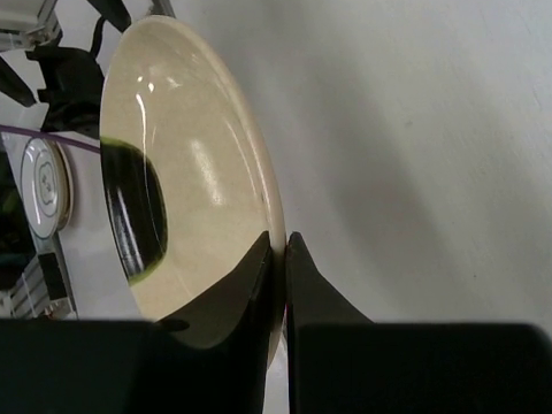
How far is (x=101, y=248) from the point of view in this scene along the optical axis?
0.74 metres

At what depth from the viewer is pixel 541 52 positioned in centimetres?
27.6

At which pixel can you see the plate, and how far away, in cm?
(182, 185), 21.3 cm

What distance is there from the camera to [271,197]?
139mm

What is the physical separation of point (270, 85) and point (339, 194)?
13.3cm

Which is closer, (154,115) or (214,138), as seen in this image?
(214,138)

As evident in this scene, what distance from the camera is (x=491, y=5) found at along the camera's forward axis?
0.961ft

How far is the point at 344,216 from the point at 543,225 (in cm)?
16.2

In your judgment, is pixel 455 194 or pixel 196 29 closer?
pixel 455 194

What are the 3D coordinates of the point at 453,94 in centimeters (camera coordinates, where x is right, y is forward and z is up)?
(13.0, 32.0, 8.2)

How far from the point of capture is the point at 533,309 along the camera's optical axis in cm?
30.1

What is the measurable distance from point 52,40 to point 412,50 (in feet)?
2.17

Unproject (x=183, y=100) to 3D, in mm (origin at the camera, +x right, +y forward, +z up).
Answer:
(-40, 195, 46)

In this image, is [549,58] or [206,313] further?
[549,58]

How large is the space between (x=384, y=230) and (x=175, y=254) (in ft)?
0.67

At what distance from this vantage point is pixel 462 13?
307 mm

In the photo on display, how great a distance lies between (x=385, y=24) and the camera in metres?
0.35

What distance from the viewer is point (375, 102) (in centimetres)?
36.5
